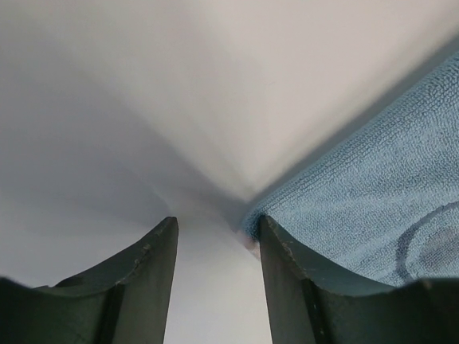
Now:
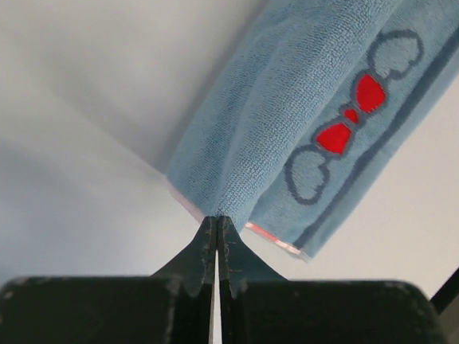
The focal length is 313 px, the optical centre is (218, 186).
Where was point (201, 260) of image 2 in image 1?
on the gripper
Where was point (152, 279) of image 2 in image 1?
on the gripper
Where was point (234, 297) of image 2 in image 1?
on the gripper
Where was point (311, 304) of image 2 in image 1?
on the gripper
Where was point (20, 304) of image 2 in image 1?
on the gripper
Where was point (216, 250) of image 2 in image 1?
on the gripper
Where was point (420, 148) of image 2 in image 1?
out of view
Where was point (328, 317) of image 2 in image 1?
on the gripper
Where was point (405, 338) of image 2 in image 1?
on the gripper
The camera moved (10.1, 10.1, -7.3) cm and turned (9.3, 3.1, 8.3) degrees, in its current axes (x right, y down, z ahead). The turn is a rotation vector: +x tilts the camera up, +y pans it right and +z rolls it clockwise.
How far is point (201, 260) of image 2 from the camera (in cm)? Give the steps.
Match in image 1: it moves with the camera, so can't triangulate
Depth: about 9.2 cm
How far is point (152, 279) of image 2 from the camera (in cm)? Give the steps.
Match in image 1: it moves with the camera, so can't triangulate
Depth: about 3.5 cm
